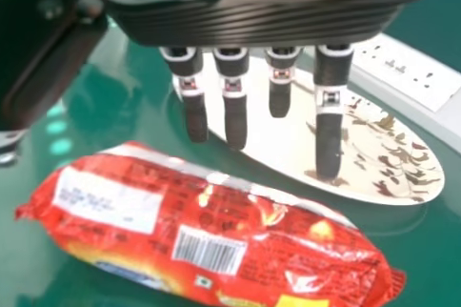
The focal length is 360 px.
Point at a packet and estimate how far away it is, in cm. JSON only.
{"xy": [210, 240], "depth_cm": 12.7}
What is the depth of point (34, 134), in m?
0.217
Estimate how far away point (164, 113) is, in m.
0.296
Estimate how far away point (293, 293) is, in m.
0.133
